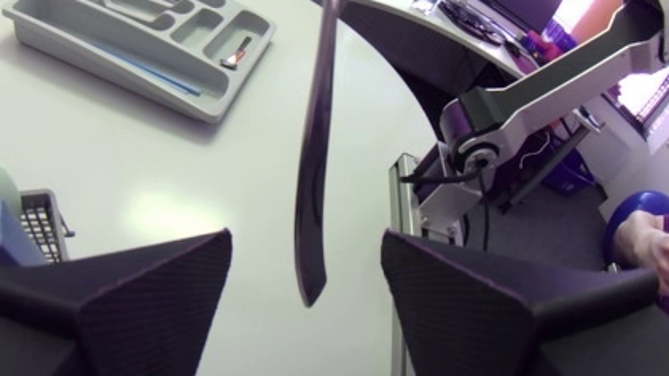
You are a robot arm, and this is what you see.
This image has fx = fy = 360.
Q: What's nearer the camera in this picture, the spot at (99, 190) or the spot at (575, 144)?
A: The spot at (99, 190) is closer to the camera.
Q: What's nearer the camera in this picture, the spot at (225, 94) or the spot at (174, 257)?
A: The spot at (174, 257) is closer to the camera.
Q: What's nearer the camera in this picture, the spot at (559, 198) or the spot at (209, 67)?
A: The spot at (209, 67) is closer to the camera.
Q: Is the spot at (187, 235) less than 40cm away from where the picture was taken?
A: yes
